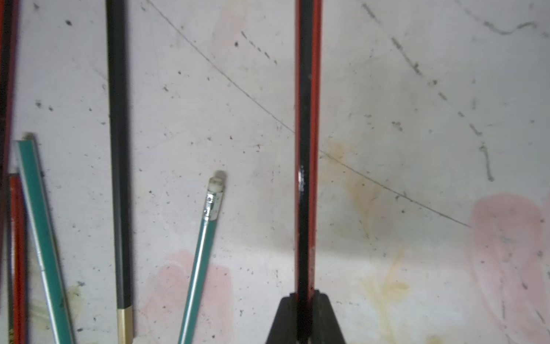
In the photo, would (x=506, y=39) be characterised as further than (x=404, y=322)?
No

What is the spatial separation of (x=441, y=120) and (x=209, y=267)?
141mm

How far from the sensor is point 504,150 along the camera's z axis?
0.108 m

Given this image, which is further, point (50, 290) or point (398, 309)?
point (50, 290)

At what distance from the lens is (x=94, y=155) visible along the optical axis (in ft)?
0.466

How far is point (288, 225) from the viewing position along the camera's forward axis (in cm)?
13.2

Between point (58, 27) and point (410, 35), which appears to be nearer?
point (410, 35)

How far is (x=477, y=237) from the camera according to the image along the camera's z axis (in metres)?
0.117

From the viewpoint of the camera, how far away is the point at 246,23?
4.65 inches

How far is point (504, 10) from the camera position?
0.099 m

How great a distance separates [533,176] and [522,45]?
0.190ft

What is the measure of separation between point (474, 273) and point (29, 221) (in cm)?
24.7

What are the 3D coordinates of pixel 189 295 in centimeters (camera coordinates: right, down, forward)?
(-4.7, 6.4, 14.5)

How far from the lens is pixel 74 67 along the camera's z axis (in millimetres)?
135

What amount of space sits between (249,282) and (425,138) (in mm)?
117

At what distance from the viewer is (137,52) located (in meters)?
0.129

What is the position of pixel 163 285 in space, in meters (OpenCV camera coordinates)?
(-0.063, 0.061, 0.150)

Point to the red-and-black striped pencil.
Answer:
(309, 124)
